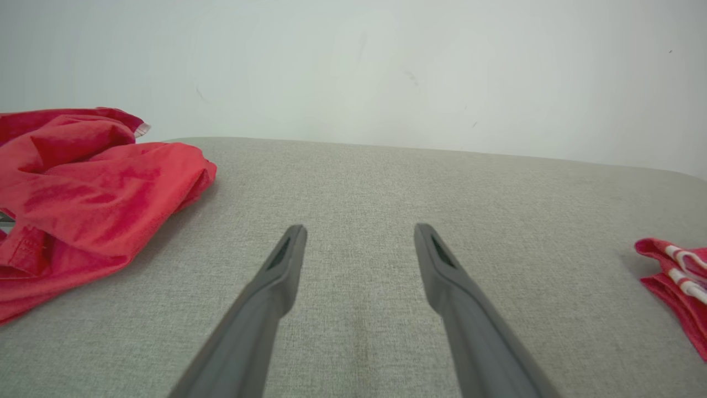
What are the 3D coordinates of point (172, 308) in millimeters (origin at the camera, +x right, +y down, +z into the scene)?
(-119, 78, 179)

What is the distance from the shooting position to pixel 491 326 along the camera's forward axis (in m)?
0.06

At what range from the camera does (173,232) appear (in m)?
0.23

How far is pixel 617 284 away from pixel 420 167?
8.82 inches

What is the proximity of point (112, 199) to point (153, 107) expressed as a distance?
0.50m

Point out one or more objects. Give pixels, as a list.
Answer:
- garment (676, 276)

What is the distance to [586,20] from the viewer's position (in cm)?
50.5

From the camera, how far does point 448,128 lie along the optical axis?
62.0 centimetres

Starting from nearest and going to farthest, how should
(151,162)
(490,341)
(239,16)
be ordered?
(490,341) < (151,162) < (239,16)

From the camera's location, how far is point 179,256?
0.21 m

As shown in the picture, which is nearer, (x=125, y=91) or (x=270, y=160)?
(x=270, y=160)

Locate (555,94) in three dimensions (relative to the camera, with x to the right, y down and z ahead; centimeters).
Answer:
(44.5, -21.2, 58.3)

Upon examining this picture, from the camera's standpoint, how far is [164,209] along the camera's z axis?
20.5 cm

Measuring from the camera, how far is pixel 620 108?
0.60 metres

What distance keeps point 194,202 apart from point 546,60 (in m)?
0.68

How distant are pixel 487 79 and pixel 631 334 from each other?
1.690 ft

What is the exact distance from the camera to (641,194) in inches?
13.83

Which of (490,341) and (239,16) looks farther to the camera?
(239,16)
